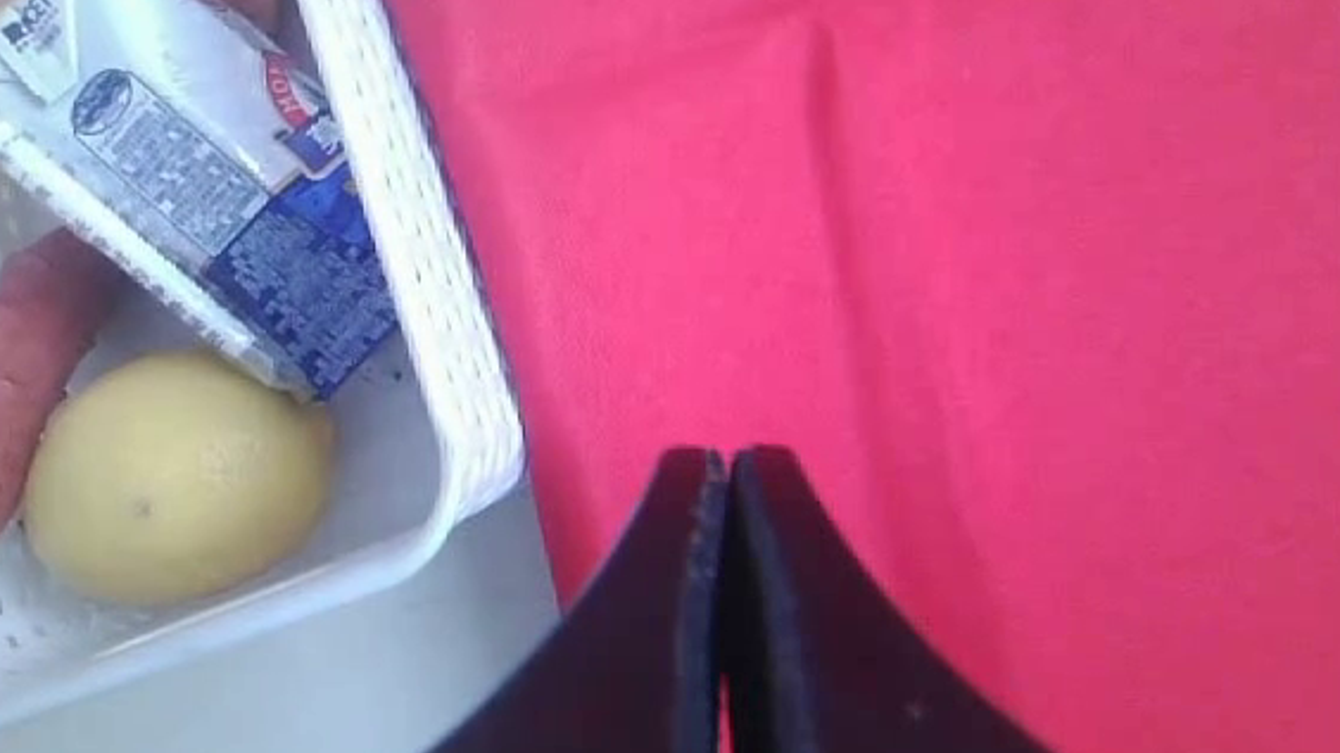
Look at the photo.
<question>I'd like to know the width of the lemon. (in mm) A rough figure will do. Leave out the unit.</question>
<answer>60</answer>
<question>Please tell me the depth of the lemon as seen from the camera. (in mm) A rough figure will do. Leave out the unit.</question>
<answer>247</answer>
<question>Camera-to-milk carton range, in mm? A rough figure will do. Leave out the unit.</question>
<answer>247</answer>
